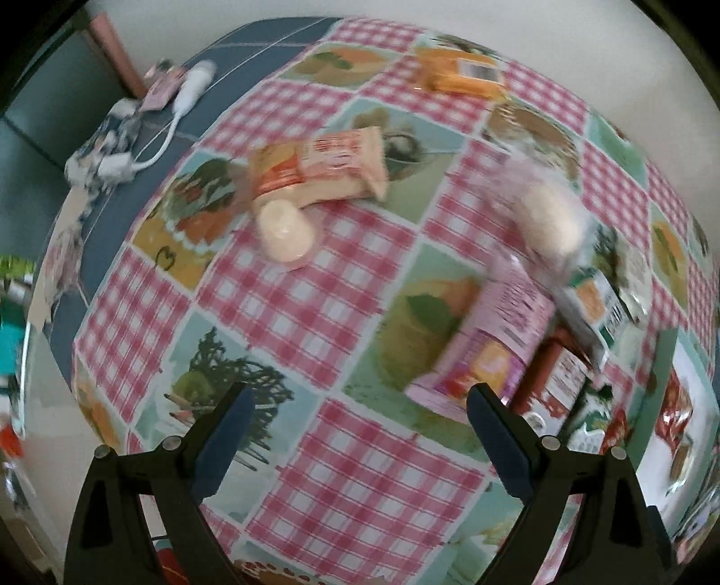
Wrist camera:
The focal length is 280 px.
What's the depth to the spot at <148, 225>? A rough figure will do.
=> The spot at <148, 225> sits about 20 cm away.
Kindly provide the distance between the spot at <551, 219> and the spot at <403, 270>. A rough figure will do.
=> 11 cm
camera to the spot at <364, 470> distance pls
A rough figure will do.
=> 15 cm from the camera.
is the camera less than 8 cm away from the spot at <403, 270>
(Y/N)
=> N
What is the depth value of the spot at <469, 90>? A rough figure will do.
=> Close to 21 cm.
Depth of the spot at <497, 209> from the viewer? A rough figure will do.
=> 18 cm.
